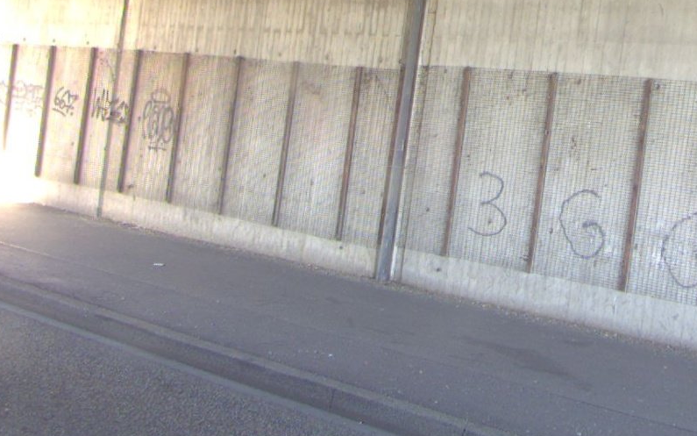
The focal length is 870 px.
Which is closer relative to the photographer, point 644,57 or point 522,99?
point 644,57

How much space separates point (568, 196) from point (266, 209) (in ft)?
14.1

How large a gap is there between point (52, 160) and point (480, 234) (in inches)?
314

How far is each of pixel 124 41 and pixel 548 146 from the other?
7365 mm

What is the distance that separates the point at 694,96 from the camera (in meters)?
7.72

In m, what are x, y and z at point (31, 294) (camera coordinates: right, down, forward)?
(-2.61, 0.61, 7.90)

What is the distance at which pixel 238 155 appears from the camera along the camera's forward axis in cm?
1173

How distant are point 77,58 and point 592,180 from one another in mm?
8904

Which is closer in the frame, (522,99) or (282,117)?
(522,99)

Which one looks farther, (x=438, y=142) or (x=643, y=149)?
(x=438, y=142)

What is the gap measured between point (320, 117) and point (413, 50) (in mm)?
1574

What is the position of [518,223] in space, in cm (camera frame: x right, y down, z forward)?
(178, 6, 893)

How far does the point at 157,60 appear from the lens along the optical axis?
12.9m

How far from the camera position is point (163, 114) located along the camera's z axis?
1275cm

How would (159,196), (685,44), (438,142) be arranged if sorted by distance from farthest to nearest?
(159,196)
(438,142)
(685,44)

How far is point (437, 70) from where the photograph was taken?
9656 mm

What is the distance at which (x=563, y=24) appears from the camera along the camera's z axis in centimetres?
861

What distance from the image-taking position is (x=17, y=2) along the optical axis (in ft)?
50.2

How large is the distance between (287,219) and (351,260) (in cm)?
116

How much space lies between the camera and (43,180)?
576 inches

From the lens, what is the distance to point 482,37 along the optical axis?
930 centimetres

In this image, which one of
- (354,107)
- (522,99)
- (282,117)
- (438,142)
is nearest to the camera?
(522,99)

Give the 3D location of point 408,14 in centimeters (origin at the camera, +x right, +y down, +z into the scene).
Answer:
(70, -226, 996)
